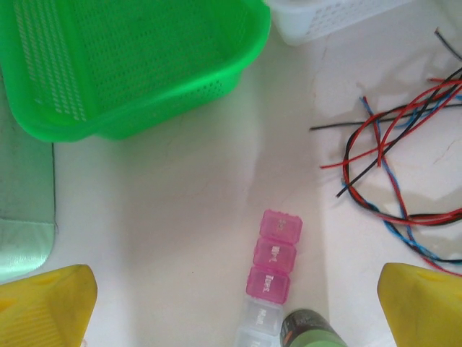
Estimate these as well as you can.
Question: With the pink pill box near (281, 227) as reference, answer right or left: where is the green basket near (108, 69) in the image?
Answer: left

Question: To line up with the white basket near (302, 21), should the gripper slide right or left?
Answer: right

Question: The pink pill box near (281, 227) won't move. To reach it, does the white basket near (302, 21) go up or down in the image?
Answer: down

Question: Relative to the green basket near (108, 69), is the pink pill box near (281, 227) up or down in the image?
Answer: down

